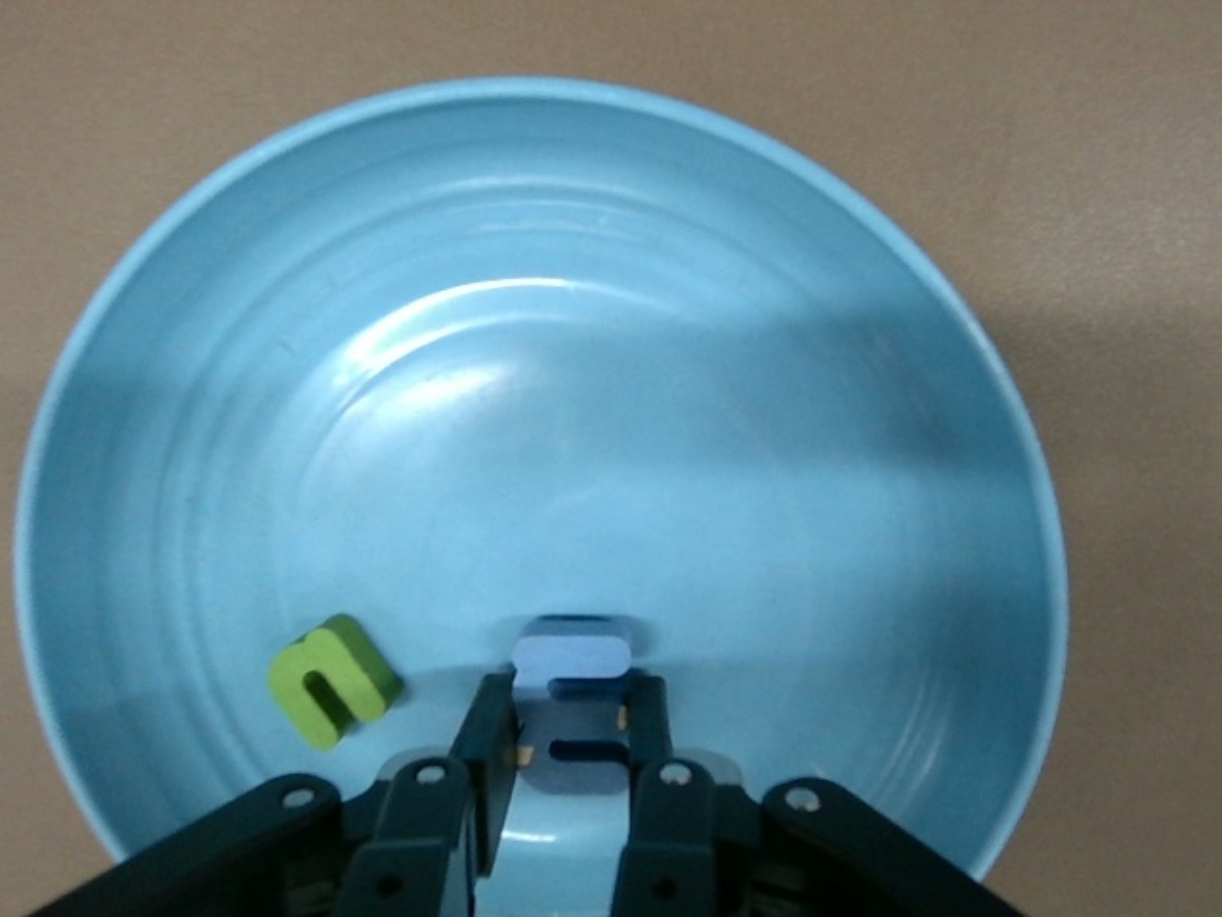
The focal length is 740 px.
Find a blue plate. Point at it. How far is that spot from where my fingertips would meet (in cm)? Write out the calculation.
Where the fingertips would meet: at (570, 746), depth ≈ 16.4 cm
Blue plate: at (485, 354), depth ≈ 15.3 cm
Forward = object depth - fingertip depth = 15.3 - 16.4 = -1.1 cm
Right of the fingertips ≈ -1.7 cm
Down from the fingertips ≈ -8.5 cm
Straight-line distance = √(forward² + right² + down²) = √((-1.1)² + (-1.7)² + (-8.5)²) = 8.7 cm
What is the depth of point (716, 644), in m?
0.160
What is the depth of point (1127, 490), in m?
0.154
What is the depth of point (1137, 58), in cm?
14.0
